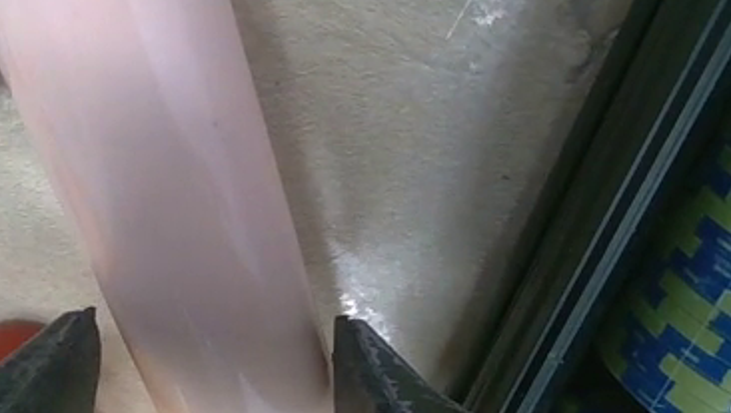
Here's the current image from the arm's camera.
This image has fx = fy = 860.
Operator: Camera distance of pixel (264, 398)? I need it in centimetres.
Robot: ~14.3 cm
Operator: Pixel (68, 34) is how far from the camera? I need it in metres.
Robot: ~0.109 m
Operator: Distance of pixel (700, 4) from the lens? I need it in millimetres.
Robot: ~115 mm
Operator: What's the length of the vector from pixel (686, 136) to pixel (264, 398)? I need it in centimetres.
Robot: ~7.6 cm
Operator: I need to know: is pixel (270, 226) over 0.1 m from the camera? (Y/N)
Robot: Y
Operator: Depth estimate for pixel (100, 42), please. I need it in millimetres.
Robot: ~110 mm
